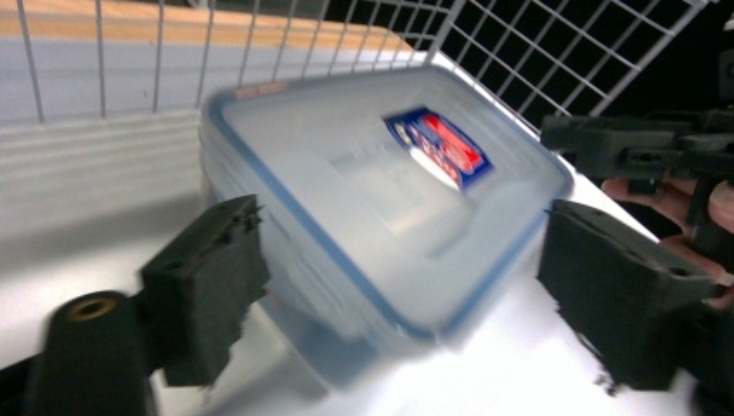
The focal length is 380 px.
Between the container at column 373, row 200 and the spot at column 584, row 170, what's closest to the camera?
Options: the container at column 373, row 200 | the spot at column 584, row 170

the container at column 373, row 200

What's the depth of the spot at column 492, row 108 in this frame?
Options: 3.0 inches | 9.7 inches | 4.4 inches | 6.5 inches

9.7 inches

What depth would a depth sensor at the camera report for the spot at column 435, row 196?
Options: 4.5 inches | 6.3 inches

6.3 inches

